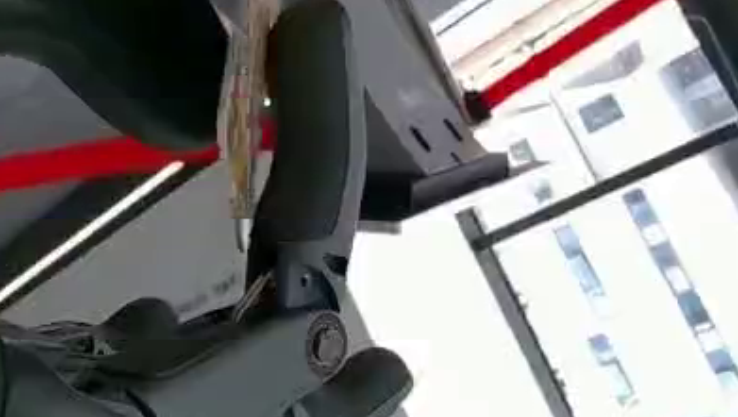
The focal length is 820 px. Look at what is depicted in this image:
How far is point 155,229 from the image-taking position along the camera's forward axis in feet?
12.637

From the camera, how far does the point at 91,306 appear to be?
4193 millimetres

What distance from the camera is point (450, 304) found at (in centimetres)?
384.7

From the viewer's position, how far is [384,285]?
3.533m

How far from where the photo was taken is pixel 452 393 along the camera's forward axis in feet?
11.678

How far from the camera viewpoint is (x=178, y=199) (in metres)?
3.739

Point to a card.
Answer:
[255, 48]
